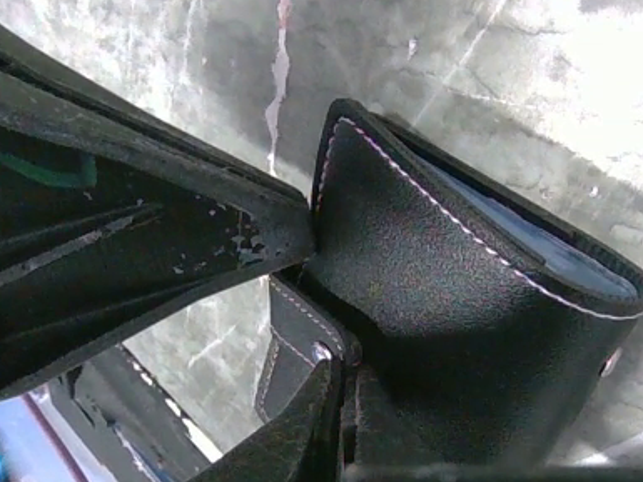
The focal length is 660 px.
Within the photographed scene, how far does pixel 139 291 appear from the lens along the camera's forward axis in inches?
5.65

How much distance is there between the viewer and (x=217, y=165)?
5.50 inches

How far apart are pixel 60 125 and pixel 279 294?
65mm

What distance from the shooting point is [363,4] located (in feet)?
0.464

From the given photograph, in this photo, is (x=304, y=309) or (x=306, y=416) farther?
(x=304, y=309)

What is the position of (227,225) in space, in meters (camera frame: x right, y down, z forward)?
(-0.019, -0.003, 0.141)

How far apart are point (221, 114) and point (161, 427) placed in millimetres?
183

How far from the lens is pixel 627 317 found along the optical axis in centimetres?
10.3

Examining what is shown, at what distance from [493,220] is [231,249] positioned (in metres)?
0.057

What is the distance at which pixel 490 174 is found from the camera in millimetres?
130

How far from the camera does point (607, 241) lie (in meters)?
0.115

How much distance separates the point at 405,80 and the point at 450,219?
36 millimetres

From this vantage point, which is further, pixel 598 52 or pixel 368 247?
pixel 368 247

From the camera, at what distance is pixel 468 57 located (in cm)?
12.6

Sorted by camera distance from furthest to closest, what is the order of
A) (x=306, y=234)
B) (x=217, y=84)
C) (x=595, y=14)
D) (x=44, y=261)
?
(x=217, y=84) > (x=306, y=234) > (x=44, y=261) > (x=595, y=14)

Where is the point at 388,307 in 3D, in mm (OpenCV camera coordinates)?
(14, 14, 136)

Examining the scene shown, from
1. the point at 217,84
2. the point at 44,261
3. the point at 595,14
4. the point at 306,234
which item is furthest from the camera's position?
the point at 217,84

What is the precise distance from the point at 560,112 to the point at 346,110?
0.139 feet

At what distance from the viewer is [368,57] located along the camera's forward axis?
0.145m

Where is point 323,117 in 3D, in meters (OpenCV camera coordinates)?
(0.001, -0.030, 0.162)

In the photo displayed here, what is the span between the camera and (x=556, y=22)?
11.1 cm

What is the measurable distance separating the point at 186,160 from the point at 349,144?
0.106 ft
